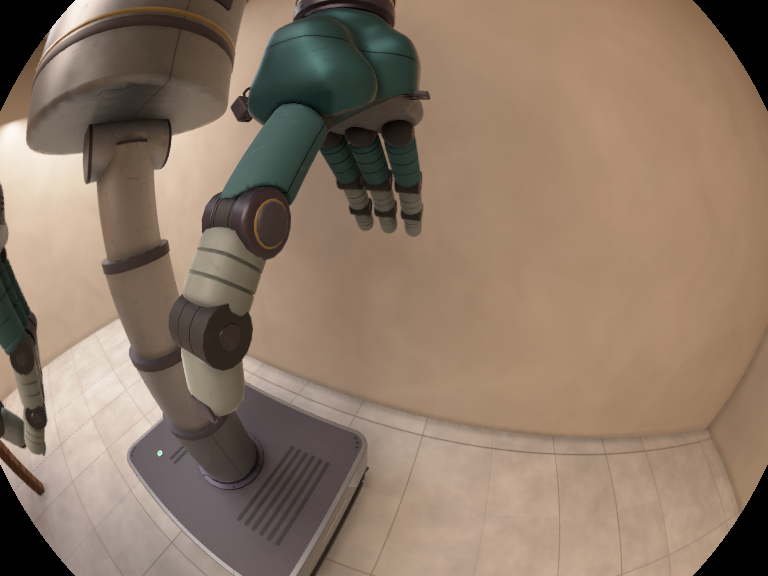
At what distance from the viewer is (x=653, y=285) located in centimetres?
49.6

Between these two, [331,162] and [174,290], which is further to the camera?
[174,290]

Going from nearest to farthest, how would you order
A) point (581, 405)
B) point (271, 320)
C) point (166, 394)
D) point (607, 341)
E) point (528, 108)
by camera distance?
point (166, 394) → point (528, 108) → point (607, 341) → point (581, 405) → point (271, 320)

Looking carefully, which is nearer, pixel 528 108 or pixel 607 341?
pixel 528 108

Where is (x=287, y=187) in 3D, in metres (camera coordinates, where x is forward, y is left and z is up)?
(0.111, 0.047, 0.049)

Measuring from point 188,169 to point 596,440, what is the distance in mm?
2426

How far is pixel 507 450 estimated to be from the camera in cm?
81.1

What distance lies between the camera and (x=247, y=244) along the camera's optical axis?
0.096 meters

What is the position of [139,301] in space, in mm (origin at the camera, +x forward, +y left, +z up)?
(246, 352, -19)

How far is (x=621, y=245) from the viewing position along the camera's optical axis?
0.513m

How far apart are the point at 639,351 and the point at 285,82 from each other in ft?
3.800

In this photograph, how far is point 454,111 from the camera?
0.554 meters

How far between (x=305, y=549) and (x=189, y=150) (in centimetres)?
161.8

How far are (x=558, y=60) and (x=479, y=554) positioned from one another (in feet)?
4.818

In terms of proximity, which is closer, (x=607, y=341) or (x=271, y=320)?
(x=607, y=341)

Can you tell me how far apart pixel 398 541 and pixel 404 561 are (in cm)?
7.6

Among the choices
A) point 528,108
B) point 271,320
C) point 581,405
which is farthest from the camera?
point 271,320

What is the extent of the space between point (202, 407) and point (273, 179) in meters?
0.114

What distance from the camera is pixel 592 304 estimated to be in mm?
608

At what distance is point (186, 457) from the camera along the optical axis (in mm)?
446

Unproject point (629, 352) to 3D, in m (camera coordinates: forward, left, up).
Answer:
(0.597, -0.892, -0.234)

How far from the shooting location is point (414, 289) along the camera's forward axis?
31.36 inches

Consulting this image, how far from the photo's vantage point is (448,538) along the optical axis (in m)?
0.506
